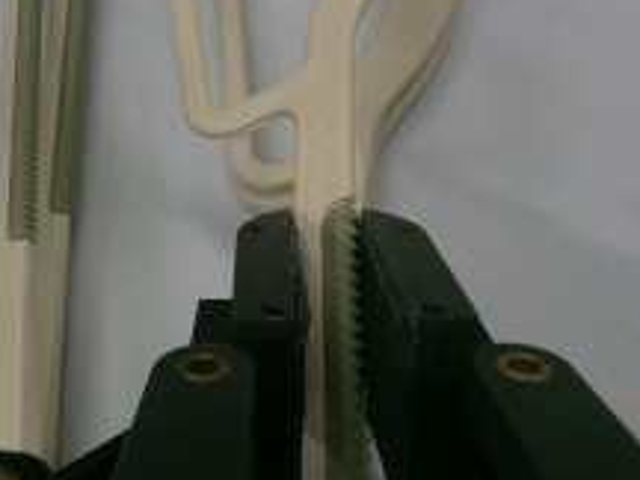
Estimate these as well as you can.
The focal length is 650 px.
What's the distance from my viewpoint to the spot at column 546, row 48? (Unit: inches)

6.6

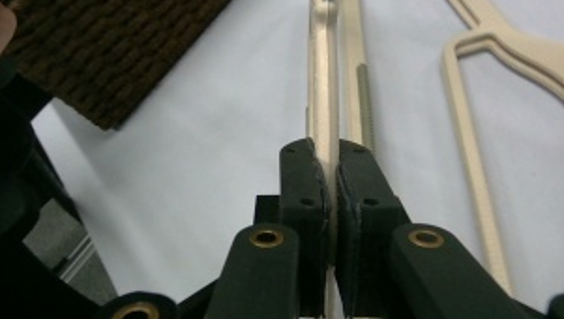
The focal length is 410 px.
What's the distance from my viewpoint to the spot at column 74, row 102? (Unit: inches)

13.2

